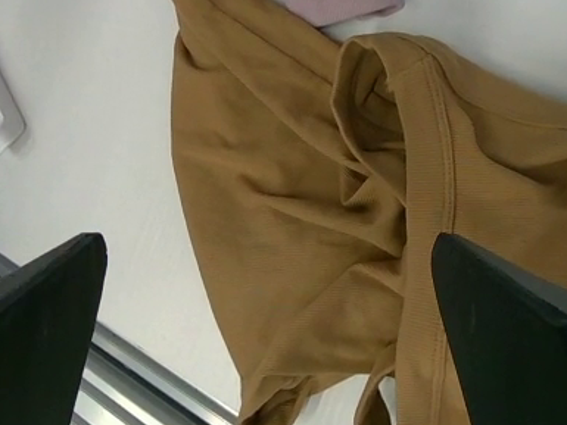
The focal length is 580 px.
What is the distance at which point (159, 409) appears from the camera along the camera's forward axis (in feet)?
1.423

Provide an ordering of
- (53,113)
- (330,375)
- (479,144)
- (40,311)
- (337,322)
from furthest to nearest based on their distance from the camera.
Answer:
(53,113) → (330,375) → (337,322) → (479,144) → (40,311)

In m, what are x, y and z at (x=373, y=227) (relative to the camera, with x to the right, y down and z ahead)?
(0.049, 0.008, 0.317)

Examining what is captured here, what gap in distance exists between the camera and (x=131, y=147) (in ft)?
1.438

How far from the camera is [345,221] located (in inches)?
12.80

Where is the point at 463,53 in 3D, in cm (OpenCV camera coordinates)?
(10.4, -9.2, 33.0)

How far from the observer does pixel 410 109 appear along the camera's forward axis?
296mm

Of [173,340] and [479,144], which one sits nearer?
[479,144]

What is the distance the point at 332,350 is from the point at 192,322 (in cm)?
12.6

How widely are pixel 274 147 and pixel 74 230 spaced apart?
200mm

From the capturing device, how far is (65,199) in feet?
1.543

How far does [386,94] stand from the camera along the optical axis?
0.338m

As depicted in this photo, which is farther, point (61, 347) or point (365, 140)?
point (365, 140)

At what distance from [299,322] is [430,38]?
175 millimetres

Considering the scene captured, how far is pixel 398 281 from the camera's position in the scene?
1.017 ft

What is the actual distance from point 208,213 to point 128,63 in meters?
0.143

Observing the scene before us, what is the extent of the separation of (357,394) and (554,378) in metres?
0.287

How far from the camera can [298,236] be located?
0.354 metres

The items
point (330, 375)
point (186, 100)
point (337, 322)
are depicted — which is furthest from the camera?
point (186, 100)

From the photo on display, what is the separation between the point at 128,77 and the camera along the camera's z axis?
1.439ft

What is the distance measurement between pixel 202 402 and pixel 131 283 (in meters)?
0.102

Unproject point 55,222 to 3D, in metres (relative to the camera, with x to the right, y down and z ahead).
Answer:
(-0.190, 0.008, 0.476)

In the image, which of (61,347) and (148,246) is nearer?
(61,347)
